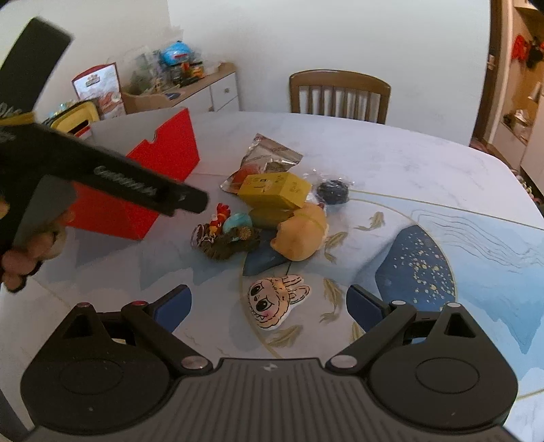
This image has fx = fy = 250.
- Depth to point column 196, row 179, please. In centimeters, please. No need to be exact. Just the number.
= 41
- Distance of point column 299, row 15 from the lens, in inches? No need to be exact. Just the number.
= 33
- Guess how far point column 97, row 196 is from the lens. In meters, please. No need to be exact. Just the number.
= 0.26
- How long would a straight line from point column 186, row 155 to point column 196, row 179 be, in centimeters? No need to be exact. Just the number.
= 4
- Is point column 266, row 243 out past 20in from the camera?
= Nope
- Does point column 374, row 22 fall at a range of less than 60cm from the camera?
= Nope
